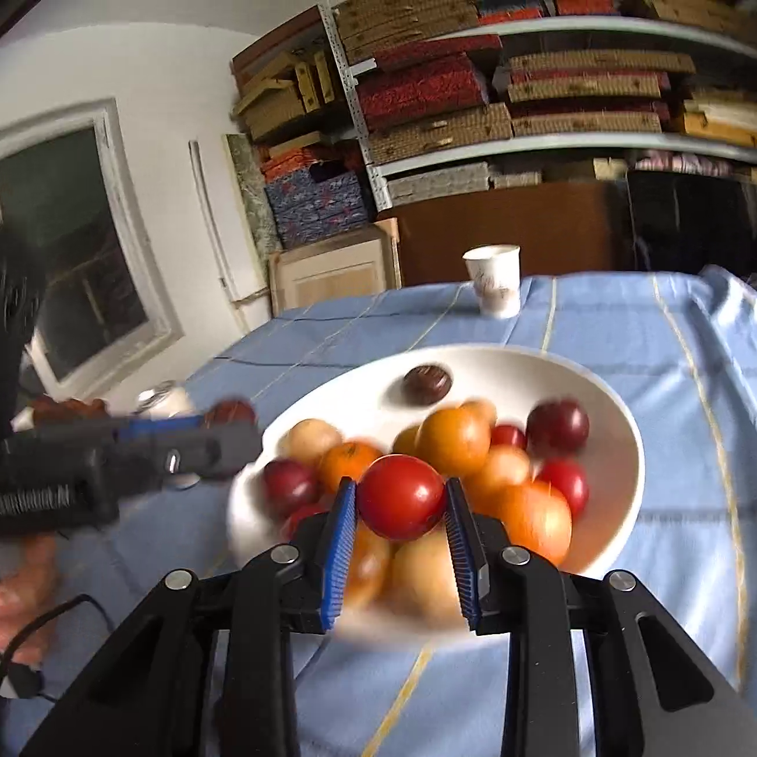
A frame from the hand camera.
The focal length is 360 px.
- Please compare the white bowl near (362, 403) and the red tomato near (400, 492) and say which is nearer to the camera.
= red tomato
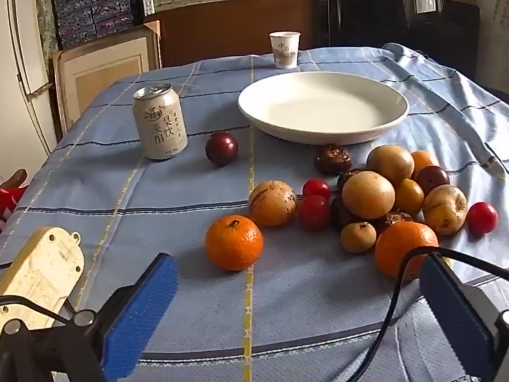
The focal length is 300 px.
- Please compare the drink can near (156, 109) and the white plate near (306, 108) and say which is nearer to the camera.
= drink can
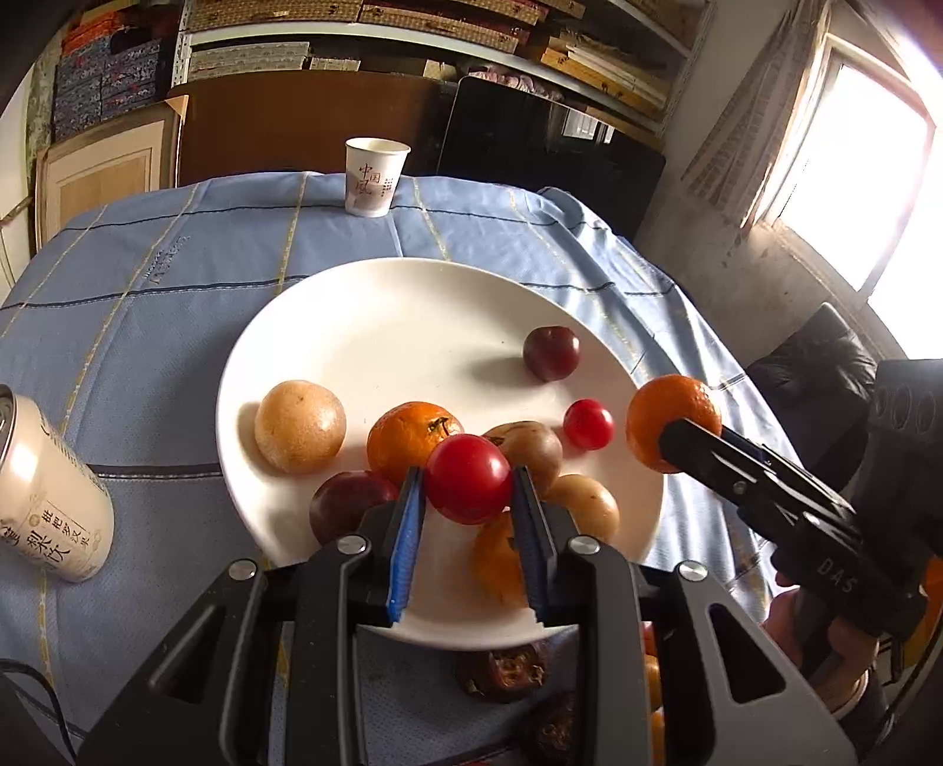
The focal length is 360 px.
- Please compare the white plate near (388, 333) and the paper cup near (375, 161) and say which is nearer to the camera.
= white plate
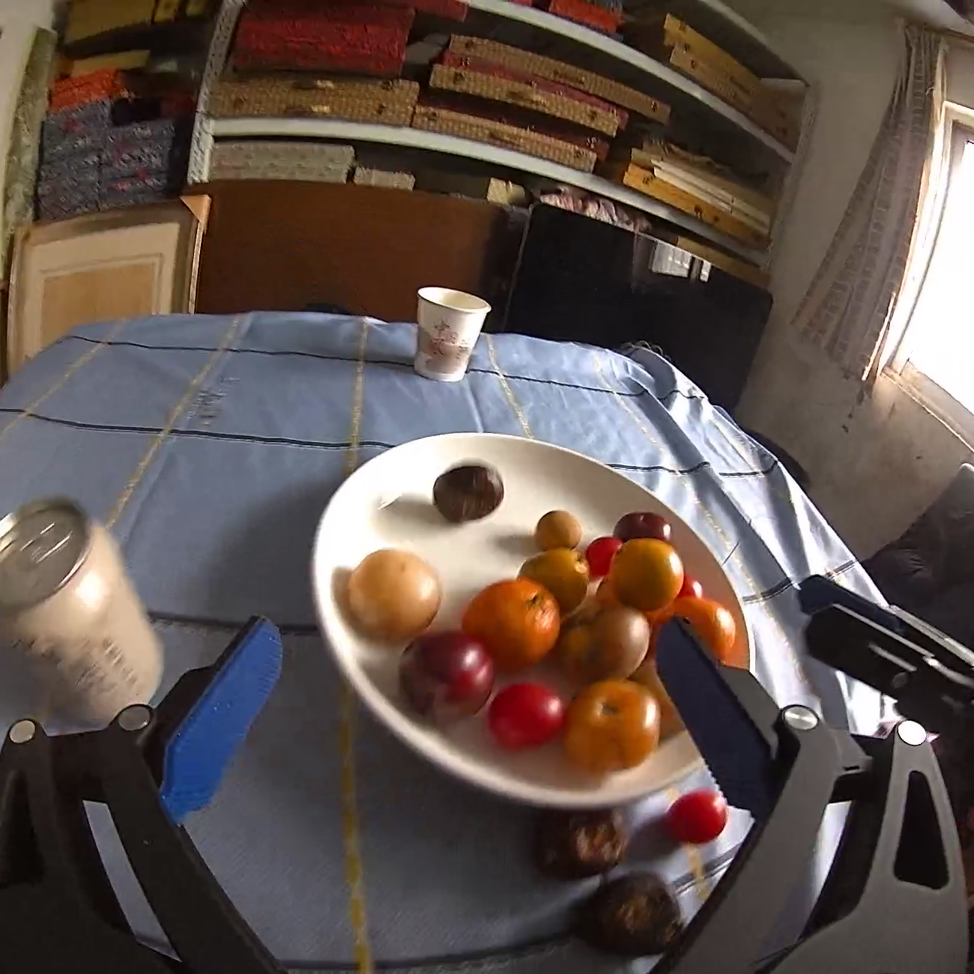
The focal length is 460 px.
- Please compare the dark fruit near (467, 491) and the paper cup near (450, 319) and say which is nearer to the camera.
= dark fruit
